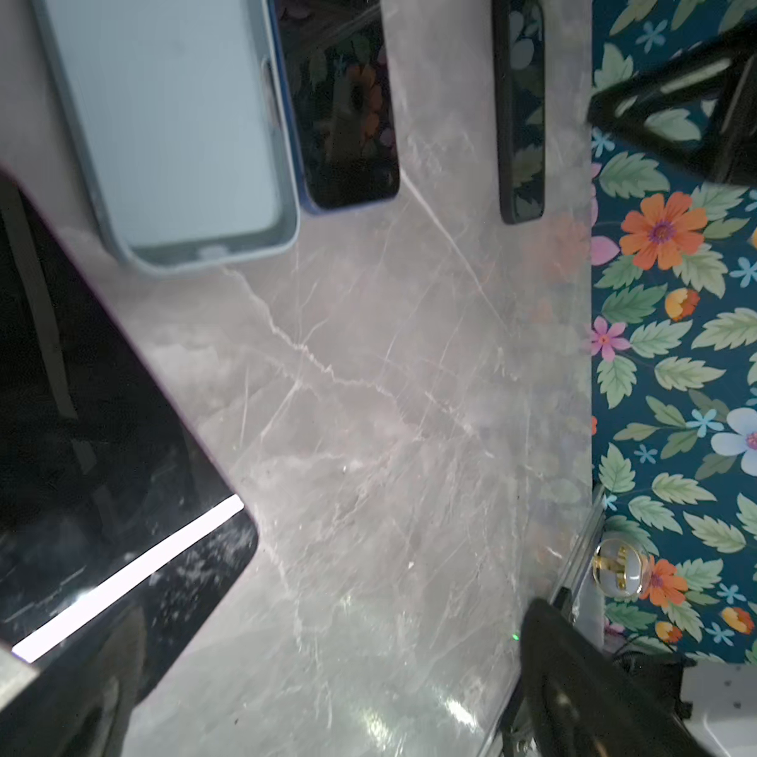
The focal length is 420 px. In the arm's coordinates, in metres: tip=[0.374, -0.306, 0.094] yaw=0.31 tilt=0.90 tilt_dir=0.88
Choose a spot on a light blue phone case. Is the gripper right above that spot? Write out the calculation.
Light blue phone case: at (181, 131)
Going straight down, the gripper lands at: (177, 538)
Offset right in the image ≈ 0.004 m
Offset up in the image ≈ 0.129 m
Image right, in the arm's axes = (cos(yaw), sin(yaw)) = (cos(0.31), sin(0.31)) = (0.952, 0.305)
Image up, in the arm's axes = (-sin(yaw), cos(yaw)) = (-0.305, 0.952)
Move = offset right × image right + offset up × image up = 0.004 × (0.952, 0.305) + 0.129 × (-0.305, 0.952) = (-0.036, 0.124) m
New position = tip + move = (0.374, -0.306) + (-0.036, 0.124) = (0.338, -0.182) m
Length of the move = √((-0.036)² + 0.124²) = 0.129 m
Lined up (within 0.02 m)? 0.129 ≥ 0.02, so no
